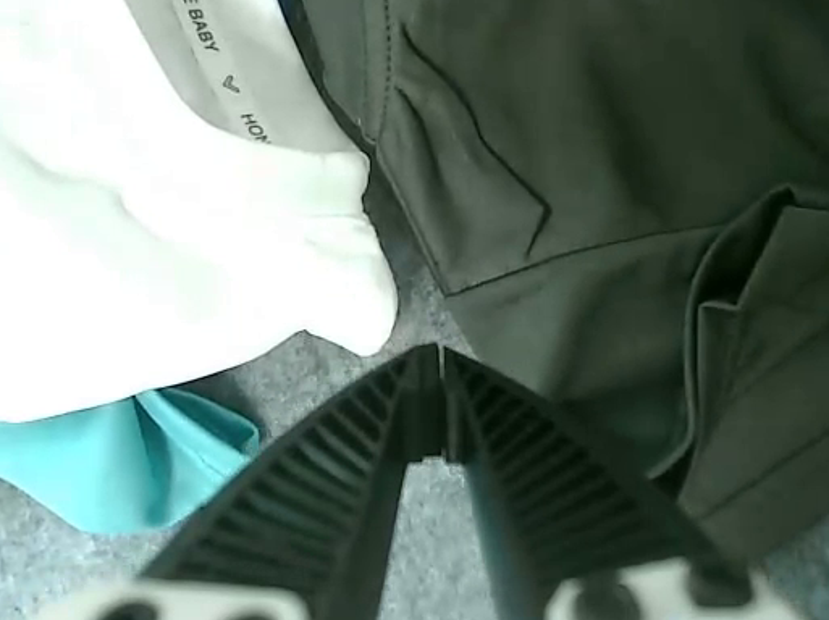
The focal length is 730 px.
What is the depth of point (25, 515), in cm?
26.2
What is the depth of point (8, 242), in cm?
18.6
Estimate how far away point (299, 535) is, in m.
0.09
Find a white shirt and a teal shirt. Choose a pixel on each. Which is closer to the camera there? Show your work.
White shirt: at (112, 160), depth ≈ 18.5 cm
Teal shirt: at (130, 469), depth ≈ 23.3 cm
Compare the depths: 18.5 < 23.3
Closer to the camera: white shirt
